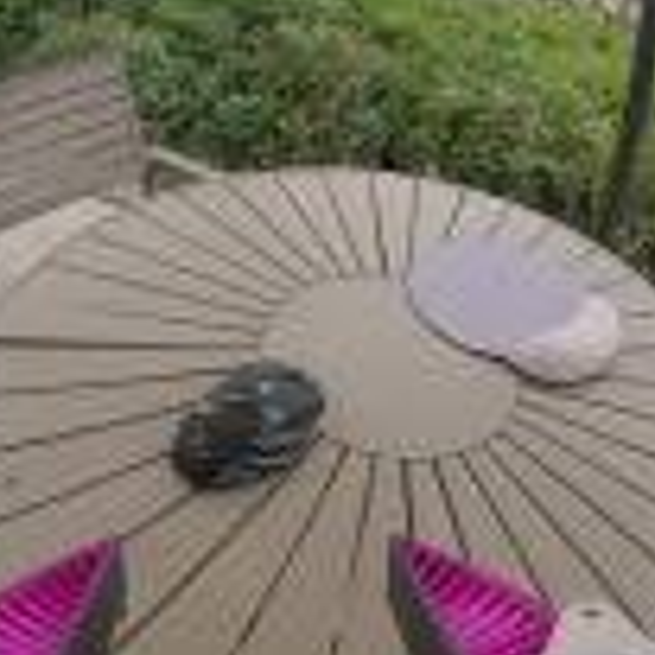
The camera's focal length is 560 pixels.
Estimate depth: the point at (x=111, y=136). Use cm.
109.0
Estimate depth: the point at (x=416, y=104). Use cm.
191.4
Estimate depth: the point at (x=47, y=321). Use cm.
50.2
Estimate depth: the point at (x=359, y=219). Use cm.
71.2
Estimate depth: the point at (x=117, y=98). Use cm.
108.0
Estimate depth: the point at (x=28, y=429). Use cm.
39.6
